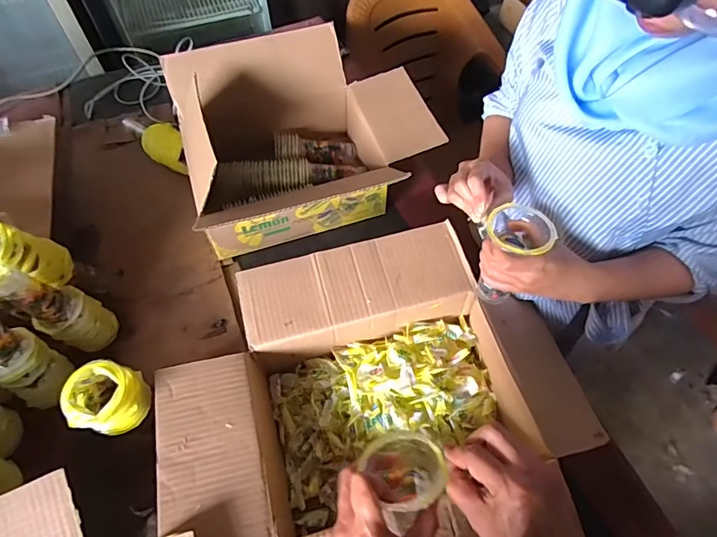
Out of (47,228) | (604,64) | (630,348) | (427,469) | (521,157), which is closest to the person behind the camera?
(427,469)

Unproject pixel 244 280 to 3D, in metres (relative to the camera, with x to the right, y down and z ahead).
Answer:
(-0.164, 0.018, 0.674)

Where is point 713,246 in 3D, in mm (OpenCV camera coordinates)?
(400, -25, 529)

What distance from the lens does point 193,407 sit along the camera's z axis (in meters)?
0.586

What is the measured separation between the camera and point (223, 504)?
20.81 inches

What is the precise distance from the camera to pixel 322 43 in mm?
899

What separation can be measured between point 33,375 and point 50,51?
2.955 feet

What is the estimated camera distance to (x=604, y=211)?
0.530 metres

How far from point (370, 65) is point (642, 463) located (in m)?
1.403

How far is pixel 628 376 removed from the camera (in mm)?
1389

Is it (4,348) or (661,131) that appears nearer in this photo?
(661,131)

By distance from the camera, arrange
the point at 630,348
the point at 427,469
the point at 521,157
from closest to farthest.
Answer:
the point at 427,469, the point at 521,157, the point at 630,348

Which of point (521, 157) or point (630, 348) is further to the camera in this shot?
point (630, 348)

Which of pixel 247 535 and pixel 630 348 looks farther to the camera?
pixel 630 348

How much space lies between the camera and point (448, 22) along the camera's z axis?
145.5 centimetres

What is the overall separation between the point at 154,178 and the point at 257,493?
0.707 metres

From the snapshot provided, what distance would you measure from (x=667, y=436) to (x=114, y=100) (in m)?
1.718

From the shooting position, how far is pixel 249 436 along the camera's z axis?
0.570 meters

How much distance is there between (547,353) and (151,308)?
2.126 ft

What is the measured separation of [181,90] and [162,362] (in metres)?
0.483

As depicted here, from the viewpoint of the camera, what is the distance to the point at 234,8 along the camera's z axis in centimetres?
138.8

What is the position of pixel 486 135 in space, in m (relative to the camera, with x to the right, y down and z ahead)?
(0.189, -0.198, 0.696)

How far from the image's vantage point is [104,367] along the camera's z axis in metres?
0.561
